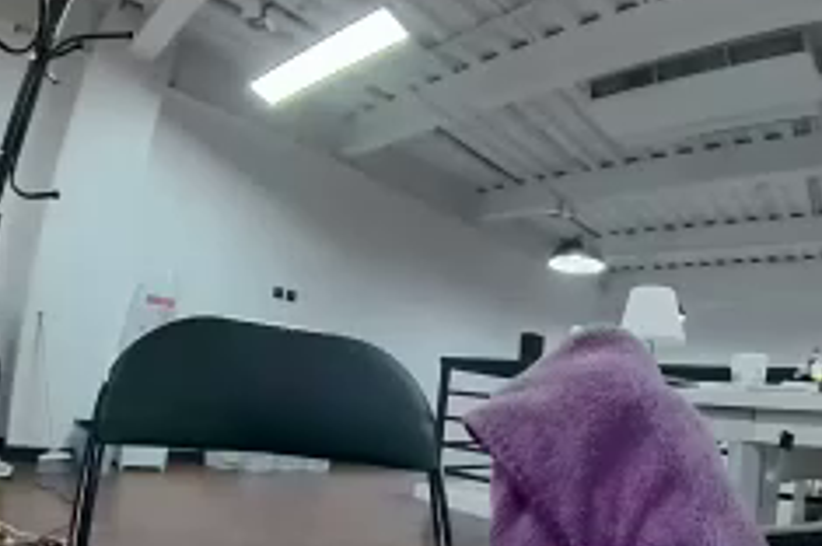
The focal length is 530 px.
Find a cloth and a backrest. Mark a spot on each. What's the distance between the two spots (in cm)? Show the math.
Cloth: at (610, 467), depth ~ 12.3 cm
Backrest: at (204, 379), depth ~ 62.6 cm
Offset across the image ~ 33.2 cm
Depth offset = 62.6 - 12.3 = 50.3 cm
Distance = sqrt(offset across the image**2 + depth offset**2) = sqrt(33.2**2 + 50.3**2) = 60.3 cm
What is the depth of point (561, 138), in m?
4.252
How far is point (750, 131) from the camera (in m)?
3.719
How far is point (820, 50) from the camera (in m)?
2.575
